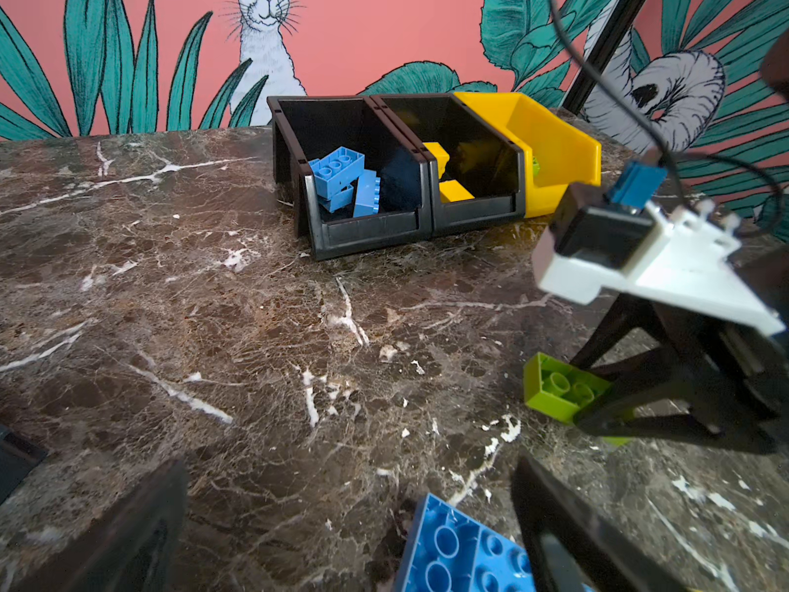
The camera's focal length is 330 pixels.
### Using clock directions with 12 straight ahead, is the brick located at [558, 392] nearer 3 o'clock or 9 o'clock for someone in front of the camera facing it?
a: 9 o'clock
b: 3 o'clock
a: 9 o'clock

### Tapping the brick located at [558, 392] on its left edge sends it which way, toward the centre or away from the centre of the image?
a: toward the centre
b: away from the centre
b: away from the centre

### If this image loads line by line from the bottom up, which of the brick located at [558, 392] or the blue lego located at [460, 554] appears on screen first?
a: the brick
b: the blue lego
b: the blue lego

